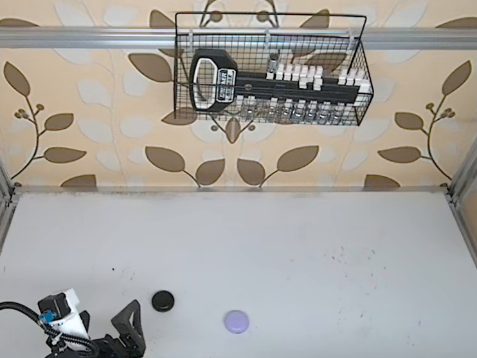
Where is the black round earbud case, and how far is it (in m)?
(162, 301), 1.010 m
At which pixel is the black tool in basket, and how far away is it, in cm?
(216, 84), 85.2 cm
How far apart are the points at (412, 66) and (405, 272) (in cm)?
44.2
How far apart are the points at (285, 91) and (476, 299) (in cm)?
61.9
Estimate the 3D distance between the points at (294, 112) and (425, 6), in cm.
32.1
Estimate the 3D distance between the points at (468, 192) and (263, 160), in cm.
54.5
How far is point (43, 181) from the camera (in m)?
1.25
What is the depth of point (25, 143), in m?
1.16
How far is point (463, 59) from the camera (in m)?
0.98
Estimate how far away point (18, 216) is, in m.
1.19
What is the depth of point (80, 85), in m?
1.04
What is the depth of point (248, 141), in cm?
114.5
